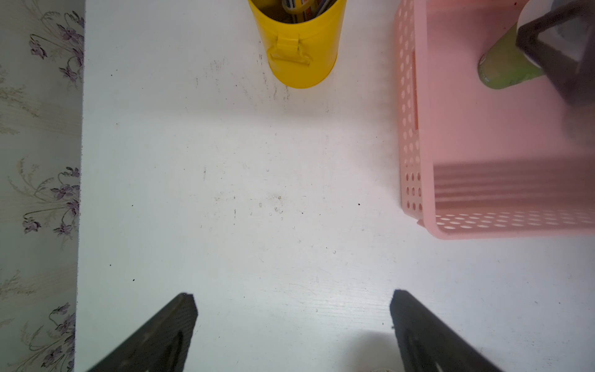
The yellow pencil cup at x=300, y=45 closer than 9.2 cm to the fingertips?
Nope
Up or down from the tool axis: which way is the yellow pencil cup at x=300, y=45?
Up
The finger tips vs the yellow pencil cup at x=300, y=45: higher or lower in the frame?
Lower
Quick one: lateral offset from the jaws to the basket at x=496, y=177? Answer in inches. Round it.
Right: 10 in
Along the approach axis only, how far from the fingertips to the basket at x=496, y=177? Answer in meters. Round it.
0.17 m
